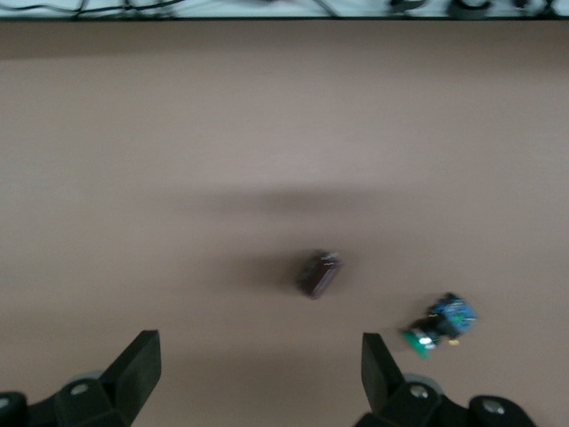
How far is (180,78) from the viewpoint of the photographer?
1.282ft

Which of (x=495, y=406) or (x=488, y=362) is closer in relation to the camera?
(x=495, y=406)

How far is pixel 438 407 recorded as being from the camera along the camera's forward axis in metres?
0.098

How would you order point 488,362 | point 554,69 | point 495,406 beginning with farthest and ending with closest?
1. point 488,362
2. point 554,69
3. point 495,406

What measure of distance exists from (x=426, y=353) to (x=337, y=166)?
0.779ft

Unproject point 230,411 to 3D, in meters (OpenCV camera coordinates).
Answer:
(-0.070, 0.247, 0.429)

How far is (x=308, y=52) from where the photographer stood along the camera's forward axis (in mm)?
385

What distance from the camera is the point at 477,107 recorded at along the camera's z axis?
387mm

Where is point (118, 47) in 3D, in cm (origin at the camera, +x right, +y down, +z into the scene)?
(-19.2, -19.1, 38.9)

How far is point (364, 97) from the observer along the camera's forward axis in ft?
1.274

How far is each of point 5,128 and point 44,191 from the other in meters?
0.085

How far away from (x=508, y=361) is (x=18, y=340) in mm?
607

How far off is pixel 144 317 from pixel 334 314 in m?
0.232

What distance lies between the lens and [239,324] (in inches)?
16.44

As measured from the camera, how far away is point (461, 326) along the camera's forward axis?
38.4cm

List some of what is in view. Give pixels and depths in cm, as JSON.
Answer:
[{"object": "small dark maroon cylinder", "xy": [316, 274], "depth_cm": 38.4}, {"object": "green-capped button", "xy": [440, 323], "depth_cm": 38.9}]

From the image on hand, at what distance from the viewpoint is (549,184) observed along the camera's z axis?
0.393 metres

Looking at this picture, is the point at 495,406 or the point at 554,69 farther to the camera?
the point at 554,69
